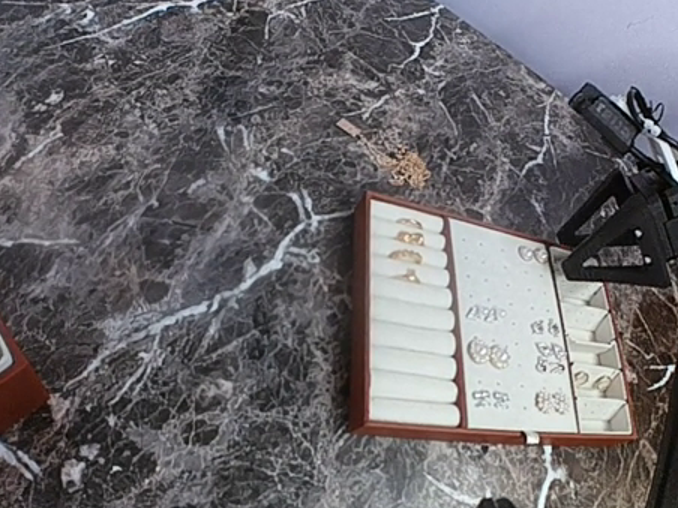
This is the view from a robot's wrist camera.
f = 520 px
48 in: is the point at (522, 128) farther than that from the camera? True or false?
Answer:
false
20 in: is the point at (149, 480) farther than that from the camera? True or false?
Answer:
false
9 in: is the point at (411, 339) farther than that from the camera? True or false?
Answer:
true
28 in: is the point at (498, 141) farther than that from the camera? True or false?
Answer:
false
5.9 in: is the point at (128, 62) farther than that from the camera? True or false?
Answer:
true
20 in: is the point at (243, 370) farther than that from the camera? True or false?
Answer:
false
